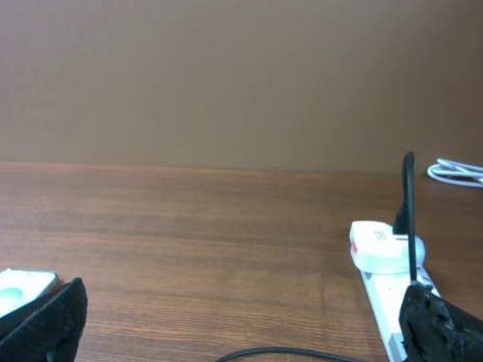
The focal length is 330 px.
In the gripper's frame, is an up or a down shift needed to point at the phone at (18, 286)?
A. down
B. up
A.
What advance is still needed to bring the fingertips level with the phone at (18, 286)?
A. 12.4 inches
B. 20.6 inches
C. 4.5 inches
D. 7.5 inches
D.
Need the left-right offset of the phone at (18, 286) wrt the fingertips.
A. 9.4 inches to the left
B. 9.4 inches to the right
A.
